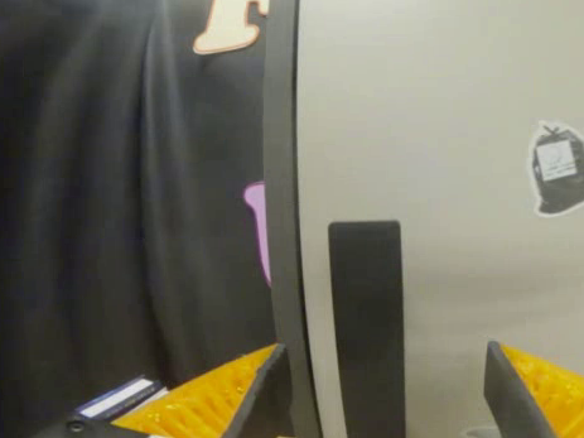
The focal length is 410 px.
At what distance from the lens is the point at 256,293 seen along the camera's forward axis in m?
0.812

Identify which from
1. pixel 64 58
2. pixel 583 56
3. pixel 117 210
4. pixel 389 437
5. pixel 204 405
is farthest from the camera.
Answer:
pixel 117 210

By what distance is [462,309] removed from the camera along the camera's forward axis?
18.3cm

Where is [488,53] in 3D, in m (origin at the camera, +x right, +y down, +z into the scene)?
(0.091, -0.092, 0.167)

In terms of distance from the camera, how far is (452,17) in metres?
0.170

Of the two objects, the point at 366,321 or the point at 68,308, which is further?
the point at 68,308

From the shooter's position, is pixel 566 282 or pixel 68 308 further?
pixel 68 308

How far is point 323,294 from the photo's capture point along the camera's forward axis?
201mm

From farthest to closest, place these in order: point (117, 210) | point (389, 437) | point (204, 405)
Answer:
point (117, 210), point (389, 437), point (204, 405)

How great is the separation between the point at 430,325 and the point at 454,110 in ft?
0.393

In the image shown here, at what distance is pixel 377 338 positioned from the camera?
19.4 cm

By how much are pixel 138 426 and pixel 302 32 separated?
203 millimetres

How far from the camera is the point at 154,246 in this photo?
2.899 feet

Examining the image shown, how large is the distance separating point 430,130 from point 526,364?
124mm

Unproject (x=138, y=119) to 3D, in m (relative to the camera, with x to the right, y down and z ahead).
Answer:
(-0.360, -0.243, 0.872)

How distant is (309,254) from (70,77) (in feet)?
2.437

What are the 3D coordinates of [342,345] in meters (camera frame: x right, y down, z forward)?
(0.022, 0.073, 0.200)

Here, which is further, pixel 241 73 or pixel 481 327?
pixel 241 73

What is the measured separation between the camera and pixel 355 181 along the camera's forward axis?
0.629ft

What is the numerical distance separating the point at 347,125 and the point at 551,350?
0.550ft

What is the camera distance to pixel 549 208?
16.6 centimetres

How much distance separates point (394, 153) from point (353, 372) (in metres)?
0.129

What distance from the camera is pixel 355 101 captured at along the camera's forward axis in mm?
188
